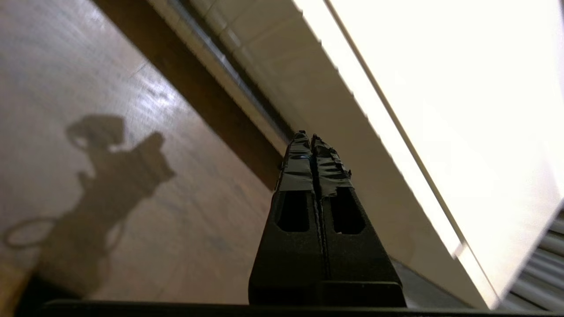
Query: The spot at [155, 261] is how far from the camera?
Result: approximately 57.6 centimetres
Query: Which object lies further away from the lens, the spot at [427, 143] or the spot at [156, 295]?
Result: the spot at [156, 295]
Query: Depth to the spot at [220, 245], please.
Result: approximately 63.2 centimetres
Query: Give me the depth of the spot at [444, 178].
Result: approximately 25.7 centimetres
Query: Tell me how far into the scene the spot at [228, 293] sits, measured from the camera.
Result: approximately 66.0 centimetres
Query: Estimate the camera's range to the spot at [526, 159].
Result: approximately 31.1 centimetres
